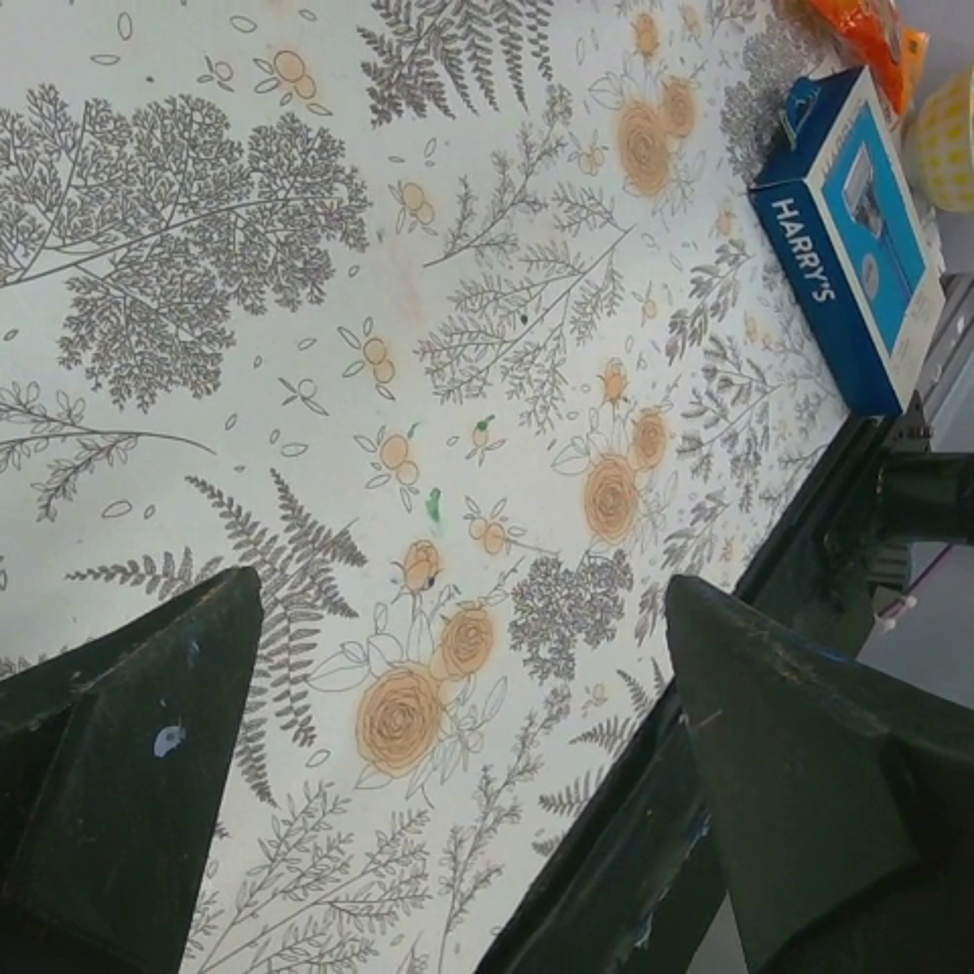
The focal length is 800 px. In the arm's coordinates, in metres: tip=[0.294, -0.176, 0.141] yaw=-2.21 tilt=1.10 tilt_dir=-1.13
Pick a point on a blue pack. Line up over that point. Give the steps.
Blue pack: pixel (830, 193)
Spot straight below the gripper: (189, 560)
Gap right in the image ≈ 0.351 m
Gap up in the image ≈ 0.198 m
Image right, in the arm's axes = (cos(yaw), sin(yaw)) = (cos(-2.21), sin(-2.21)) = (-0.597, -0.803)
Image up, in the arm's axes = (-sin(yaw), cos(yaw)) = (0.803, -0.597)
Move = gap right × image right + gap up × image up = 0.351 × (-0.597, -0.803) + 0.198 × (0.803, -0.597) = (-0.051, -0.400) m
New position = tip + move = (0.294, -0.176) + (-0.051, -0.400) = (0.243, -0.576) m
Distance to move = √((-0.051)² + (-0.400)²) = 0.403 m
Lined up to begin with (within 0.02 m)? 0.403 ≥ 0.02, so no
